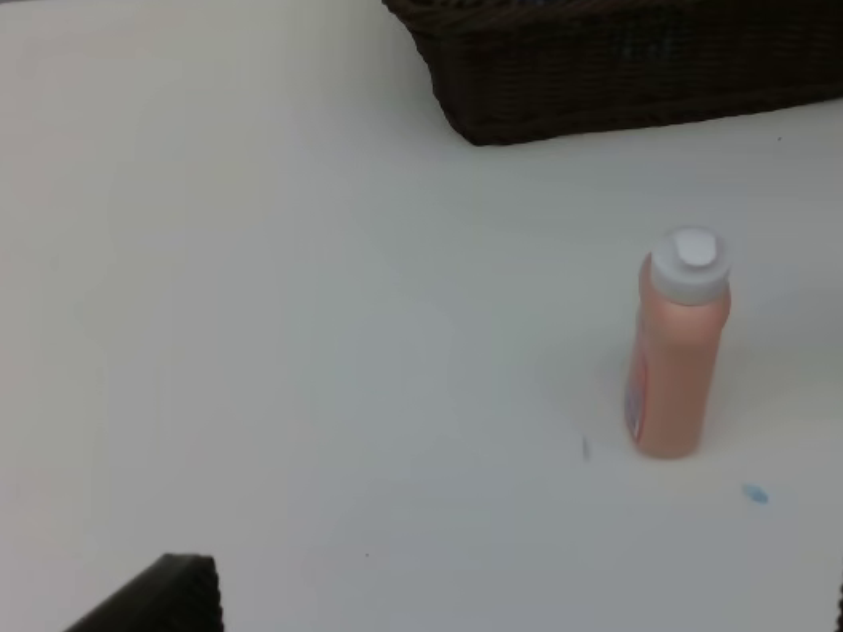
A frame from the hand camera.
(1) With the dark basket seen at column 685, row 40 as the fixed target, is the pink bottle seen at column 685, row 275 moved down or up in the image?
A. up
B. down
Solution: A
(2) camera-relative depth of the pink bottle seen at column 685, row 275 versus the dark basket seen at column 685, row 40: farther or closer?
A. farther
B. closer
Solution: B
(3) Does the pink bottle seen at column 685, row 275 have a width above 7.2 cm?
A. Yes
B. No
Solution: B
